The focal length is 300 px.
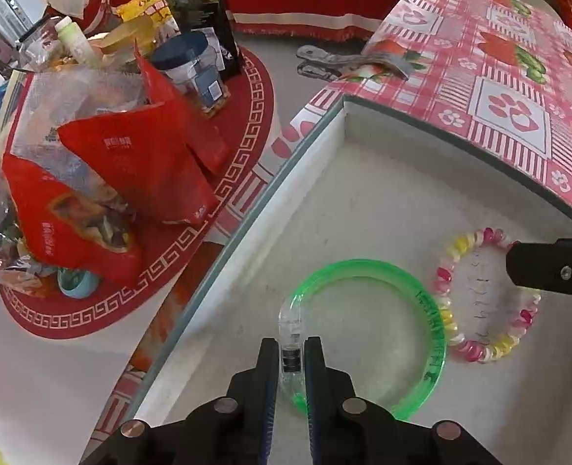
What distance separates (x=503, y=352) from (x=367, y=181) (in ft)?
0.389

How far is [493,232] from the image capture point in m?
0.139

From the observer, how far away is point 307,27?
0.992 metres

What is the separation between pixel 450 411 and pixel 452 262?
7.4 cm

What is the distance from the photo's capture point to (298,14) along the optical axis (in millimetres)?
956

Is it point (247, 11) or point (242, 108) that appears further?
point (247, 11)

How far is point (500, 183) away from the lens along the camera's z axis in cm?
13.5

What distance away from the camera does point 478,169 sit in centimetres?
13.9

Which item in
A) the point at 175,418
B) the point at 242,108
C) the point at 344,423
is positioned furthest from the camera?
the point at 242,108

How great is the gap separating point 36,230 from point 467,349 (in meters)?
0.360

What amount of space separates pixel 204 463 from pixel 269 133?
18.28 inches

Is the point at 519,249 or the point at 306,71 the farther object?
the point at 306,71

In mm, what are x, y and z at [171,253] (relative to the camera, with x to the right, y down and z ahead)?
(-159, 26, 398)

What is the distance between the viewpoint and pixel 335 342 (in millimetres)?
130

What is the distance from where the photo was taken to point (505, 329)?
11.8cm

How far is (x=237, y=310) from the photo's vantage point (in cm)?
14.6

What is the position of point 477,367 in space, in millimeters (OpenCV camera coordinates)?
(92, 62, 114)

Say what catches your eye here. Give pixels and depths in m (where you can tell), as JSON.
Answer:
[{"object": "green bangle", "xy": [432, 325]}, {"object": "pale tray", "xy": [388, 188], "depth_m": 0.162}]
